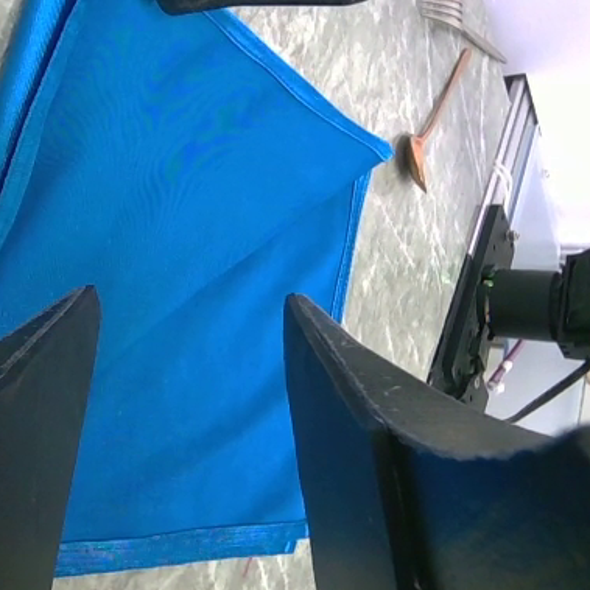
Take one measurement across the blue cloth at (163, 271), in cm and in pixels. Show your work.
Physical size ~ 24.1 cm
Opposite edges: (68, 573), (241, 24)
Apparent size = sqrt((241 - 68)**2 + (573 - 24)**2) = 576 px
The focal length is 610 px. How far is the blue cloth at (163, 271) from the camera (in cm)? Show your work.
Distance = focal length * physical size / apparent size = 610 * 24.1 / 576 = 25.5 cm
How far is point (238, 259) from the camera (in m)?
0.295
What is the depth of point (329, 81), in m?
0.366
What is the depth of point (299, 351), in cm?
11.9
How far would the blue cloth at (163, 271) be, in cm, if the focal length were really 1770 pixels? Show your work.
Distance = focal length * physical size / apparent size = 1770 * 24.1 / 576 = 74.1 cm
